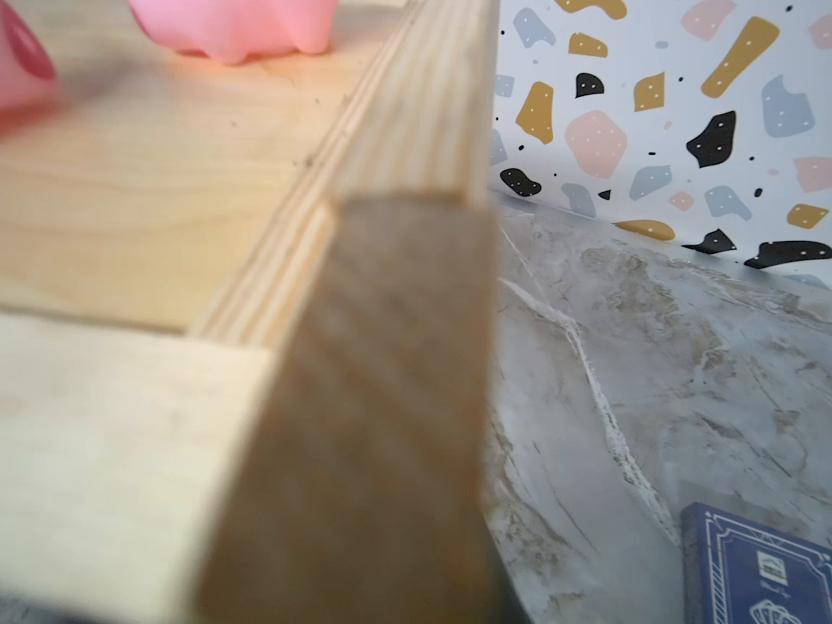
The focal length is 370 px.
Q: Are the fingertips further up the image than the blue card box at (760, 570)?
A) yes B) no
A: A) yes
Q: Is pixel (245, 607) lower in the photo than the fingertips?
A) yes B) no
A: A) yes
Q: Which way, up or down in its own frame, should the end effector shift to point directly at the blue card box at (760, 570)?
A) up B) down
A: B) down
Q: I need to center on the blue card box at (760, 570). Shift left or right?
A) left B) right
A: B) right
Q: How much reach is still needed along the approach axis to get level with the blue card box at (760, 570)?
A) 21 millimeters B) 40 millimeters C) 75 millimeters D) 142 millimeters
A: B) 40 millimeters
